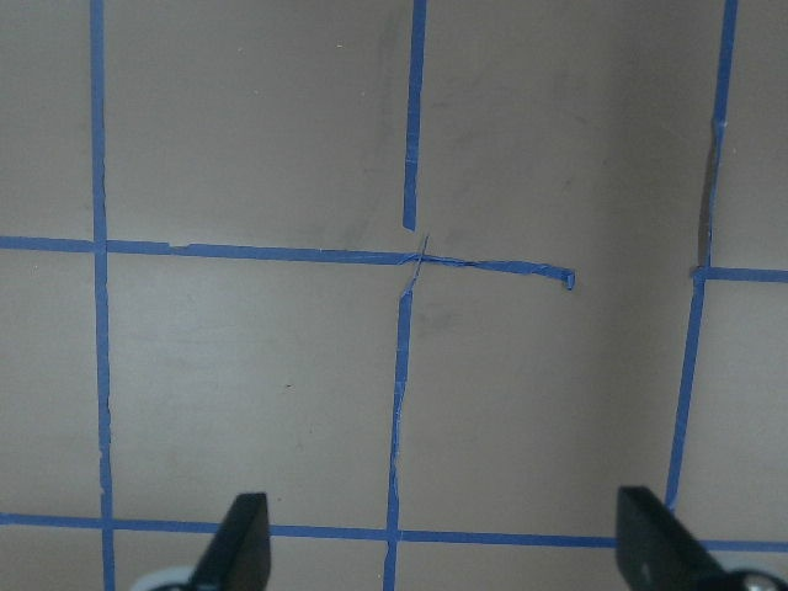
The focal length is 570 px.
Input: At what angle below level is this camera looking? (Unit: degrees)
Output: ~82°
